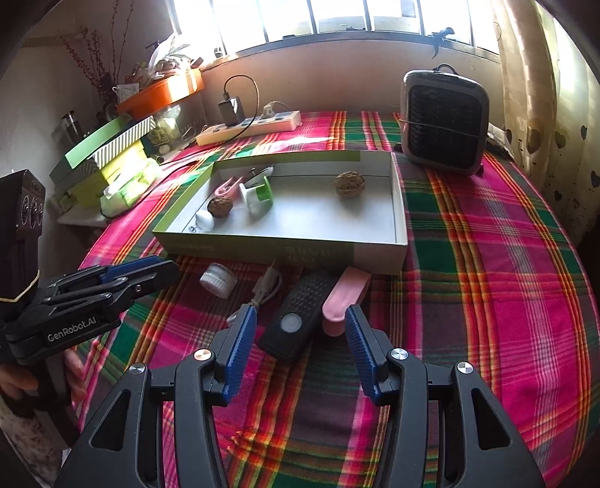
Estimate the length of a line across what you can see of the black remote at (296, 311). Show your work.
Actual size ~ 2.8 cm
Endpoints: (282, 302), (318, 325)
Size in the image = sqrt((318 - 282)**2 + (325 - 302)**2) = 43 px
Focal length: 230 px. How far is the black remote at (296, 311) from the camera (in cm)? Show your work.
Distance from the camera = focal length * actual size / size in the image = 230 * 2.8 / 43 = 15.0 cm
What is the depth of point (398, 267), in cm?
15.8
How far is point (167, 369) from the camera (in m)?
0.070
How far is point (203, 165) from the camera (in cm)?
39.0
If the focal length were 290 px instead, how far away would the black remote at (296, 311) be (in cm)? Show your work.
Distance from the camera = focal length * actual size / size in the image = 290 * 2.8 / 43 = 18.9 cm
